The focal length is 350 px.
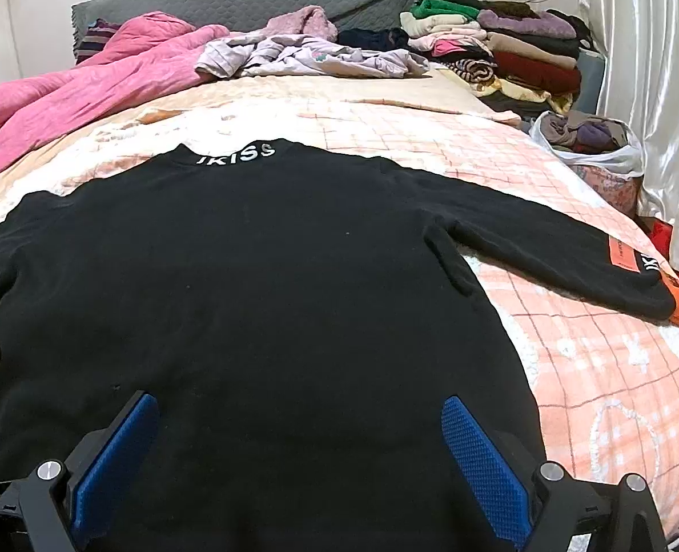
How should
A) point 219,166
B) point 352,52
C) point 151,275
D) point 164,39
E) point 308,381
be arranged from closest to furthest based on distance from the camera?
point 308,381, point 151,275, point 219,166, point 352,52, point 164,39

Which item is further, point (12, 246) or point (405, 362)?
point (12, 246)

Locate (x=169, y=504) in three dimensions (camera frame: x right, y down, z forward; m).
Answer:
(-0.077, 0.107, 0.125)

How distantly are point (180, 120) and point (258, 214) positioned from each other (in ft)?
1.365

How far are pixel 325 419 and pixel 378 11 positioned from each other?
7.088ft

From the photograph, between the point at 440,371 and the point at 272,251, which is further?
the point at 272,251

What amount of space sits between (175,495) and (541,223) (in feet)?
1.242

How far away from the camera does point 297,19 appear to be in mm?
1384

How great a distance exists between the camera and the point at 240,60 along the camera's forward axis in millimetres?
918

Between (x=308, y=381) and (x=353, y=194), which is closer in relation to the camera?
(x=308, y=381)

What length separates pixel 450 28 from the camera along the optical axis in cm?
132.5

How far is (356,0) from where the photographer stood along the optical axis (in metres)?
1.547

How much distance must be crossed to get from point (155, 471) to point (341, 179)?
29.9 cm

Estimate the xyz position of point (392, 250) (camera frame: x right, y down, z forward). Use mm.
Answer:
(40, -19, 264)

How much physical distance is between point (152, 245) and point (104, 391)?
5.38 inches

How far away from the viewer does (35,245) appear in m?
0.252

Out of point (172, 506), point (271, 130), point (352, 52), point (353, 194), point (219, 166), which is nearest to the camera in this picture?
point (172, 506)

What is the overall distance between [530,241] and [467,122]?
0.428 meters

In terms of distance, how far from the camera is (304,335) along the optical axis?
203 mm

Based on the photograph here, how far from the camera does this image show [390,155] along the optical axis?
0.436 meters

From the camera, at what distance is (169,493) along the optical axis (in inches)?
5.05

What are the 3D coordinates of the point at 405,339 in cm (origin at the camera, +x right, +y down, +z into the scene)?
(3.9, 3.7, 20.4)

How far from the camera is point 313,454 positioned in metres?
0.151
